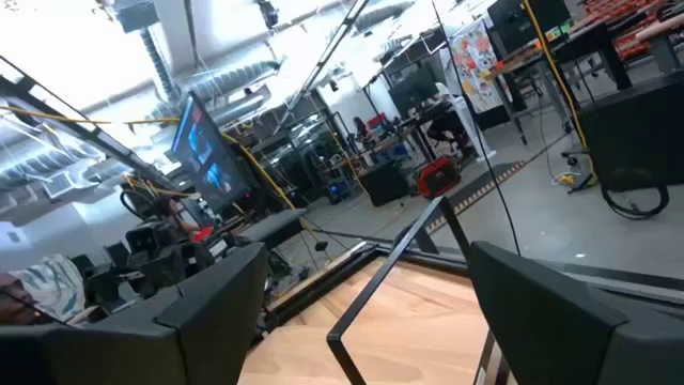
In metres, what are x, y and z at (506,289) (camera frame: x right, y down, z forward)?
(0.041, 0.023, 0.085)

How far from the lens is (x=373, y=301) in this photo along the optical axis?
0.620 m

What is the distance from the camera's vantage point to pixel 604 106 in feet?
6.015

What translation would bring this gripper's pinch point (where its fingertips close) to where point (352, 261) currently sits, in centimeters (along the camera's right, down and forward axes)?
(2.1, 14.5, 73.5)

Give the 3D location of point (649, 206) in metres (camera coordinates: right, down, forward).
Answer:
(1.620, 0.064, 1.787)

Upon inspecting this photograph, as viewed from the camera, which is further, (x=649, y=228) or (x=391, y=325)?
(x=649, y=228)

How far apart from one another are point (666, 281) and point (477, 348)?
1.539 metres

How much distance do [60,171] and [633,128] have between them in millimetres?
5138

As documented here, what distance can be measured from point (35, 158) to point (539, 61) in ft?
16.114

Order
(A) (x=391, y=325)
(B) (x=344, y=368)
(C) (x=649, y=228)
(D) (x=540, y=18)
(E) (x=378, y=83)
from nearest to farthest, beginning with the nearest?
(B) (x=344, y=368)
(A) (x=391, y=325)
(C) (x=649, y=228)
(D) (x=540, y=18)
(E) (x=378, y=83)

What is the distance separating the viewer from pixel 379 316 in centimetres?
55.7

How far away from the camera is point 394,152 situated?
5054mm

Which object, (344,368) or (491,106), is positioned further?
(491,106)

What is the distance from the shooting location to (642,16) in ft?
7.203

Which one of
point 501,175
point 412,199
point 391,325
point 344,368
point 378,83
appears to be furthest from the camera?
point 378,83

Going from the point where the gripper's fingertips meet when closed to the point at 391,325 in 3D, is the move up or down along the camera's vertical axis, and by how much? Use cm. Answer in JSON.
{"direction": "down", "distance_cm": 14.7}

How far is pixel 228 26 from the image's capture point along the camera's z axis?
147.61 inches

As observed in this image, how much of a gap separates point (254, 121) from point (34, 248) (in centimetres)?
303.4

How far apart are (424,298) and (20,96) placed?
264.8cm

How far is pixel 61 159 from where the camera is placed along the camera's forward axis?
383.7 cm

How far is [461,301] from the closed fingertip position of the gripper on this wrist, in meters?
0.430

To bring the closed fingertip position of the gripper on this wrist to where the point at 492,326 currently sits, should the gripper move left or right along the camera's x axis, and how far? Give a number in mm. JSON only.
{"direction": "right", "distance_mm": 31}

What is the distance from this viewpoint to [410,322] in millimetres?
417

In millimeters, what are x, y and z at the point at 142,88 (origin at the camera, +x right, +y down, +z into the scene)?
(-2293, -1240, 3999)

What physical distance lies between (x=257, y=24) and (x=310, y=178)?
2211 millimetres

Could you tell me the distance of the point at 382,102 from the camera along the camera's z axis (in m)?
5.123

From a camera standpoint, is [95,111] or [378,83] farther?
[378,83]
